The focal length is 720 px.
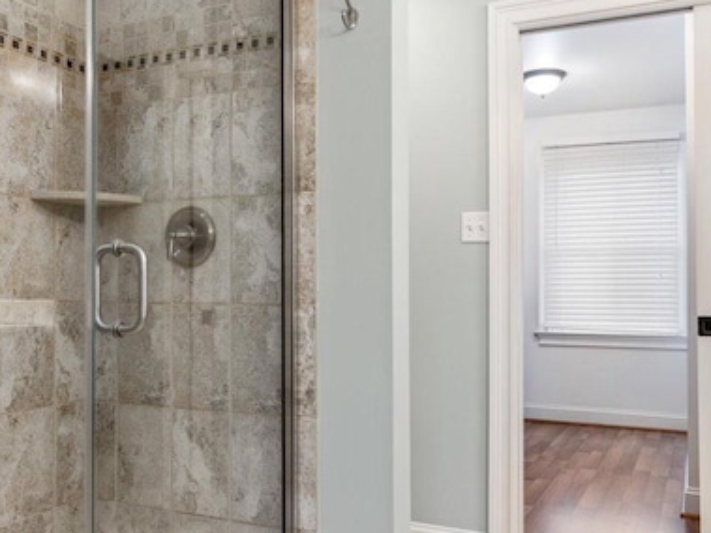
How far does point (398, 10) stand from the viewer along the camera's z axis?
6.40ft

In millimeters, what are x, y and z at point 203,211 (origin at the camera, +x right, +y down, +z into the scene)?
(-364, -132, 1719)

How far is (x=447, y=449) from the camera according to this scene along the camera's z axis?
2.78 metres

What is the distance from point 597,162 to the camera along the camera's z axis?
18.9 ft

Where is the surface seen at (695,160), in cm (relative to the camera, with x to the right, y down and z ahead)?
(120, -37, 257)

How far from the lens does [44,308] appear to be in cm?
215

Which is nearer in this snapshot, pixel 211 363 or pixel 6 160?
pixel 211 363

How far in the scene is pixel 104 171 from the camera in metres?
1.48

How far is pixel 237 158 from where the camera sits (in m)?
1.83

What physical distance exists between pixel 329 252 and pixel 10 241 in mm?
943

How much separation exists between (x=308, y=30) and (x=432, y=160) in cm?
99

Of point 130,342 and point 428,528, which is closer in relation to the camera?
point 130,342

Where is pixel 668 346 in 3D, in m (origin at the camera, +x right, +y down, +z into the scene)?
(2.41, 0.62, 5.54)

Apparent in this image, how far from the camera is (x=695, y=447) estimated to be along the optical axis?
349 cm

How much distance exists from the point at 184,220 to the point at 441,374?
145cm

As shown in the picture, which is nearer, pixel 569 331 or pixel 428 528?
pixel 428 528

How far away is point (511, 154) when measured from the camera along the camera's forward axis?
275 centimetres

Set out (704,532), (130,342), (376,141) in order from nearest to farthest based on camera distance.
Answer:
(130,342), (376,141), (704,532)

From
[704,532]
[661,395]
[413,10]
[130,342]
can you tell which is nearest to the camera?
[130,342]

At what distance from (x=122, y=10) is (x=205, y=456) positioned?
1.02 meters

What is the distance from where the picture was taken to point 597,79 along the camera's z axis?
4.95m

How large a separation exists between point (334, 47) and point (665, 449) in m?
4.03

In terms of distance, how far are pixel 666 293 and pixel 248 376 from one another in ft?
15.0
